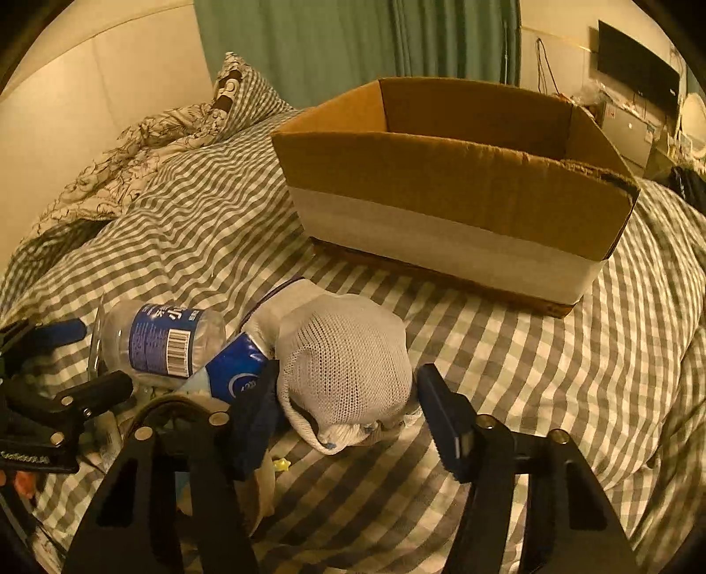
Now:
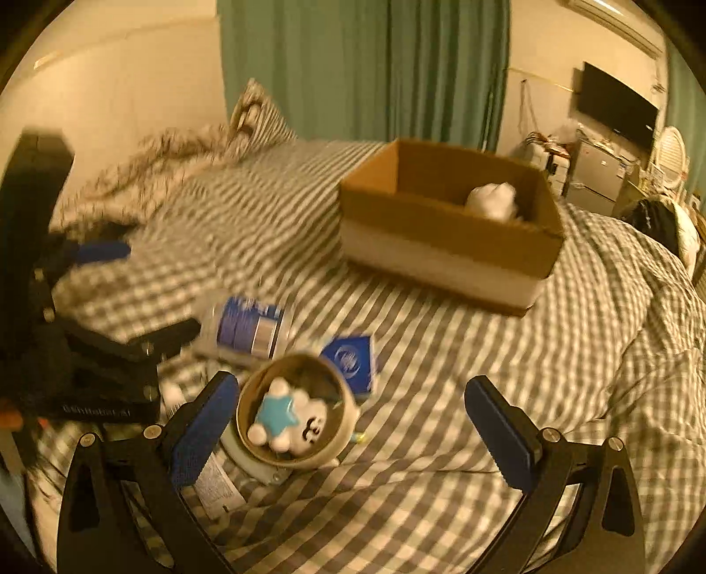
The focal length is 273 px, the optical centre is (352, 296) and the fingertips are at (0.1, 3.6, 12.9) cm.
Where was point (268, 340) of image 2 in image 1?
[182, 357]
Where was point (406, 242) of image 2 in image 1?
[383, 209]
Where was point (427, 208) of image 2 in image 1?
[409, 148]
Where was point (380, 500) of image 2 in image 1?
out of view
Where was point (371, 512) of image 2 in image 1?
out of view
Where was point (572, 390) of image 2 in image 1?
[623, 431]
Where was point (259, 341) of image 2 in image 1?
[173, 359]
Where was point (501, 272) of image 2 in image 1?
[532, 248]
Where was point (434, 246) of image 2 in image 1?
[425, 211]
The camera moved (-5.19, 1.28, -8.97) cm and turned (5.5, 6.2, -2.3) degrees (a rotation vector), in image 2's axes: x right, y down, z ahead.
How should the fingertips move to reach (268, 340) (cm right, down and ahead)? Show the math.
Match in image 1: (182, 357)
Lens distortion: too large to triangulate
Depth by eye ~ 21.2 cm
Right of the camera ~ -6.8 cm
Down from the camera ~ 3.6 cm
Offset = (right, down, depth) - fingertips = (-6.8, 3.6, 21.2) - (0.1, 3.6, 12.9) = (-6.9, 0.0, 8.3) cm
If I closed now, would that point be between the fingertips? no
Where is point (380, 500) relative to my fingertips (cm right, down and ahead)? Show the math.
Match in image 1: out of view, so can't triangulate
Depth by eye ~ 13.1 cm
Right of the camera ~ 1.7 cm
Down from the camera ~ 12.5 cm
Offset = (right, down, depth) - fingertips = (1.7, 12.5, 13.1) - (0.1, 3.6, 12.9) = (1.6, 8.9, 0.2) cm
If I closed now, would that point be between the fingertips? no
